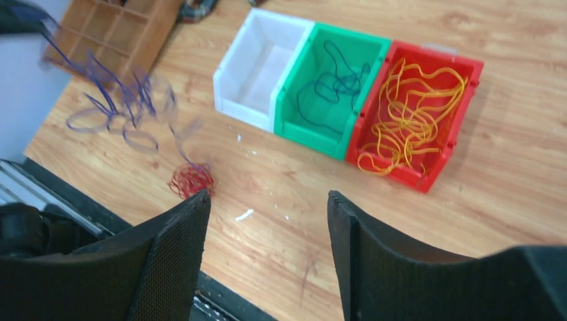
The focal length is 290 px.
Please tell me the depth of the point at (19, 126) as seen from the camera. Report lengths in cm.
Approx. 66.5 centimeters.
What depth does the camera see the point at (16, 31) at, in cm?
Approx. 17.1 centimeters.
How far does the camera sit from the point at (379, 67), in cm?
Approx. 40.1 centimeters.
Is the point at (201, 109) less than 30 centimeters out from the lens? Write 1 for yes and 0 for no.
0
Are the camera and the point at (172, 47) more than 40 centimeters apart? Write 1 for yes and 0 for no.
1
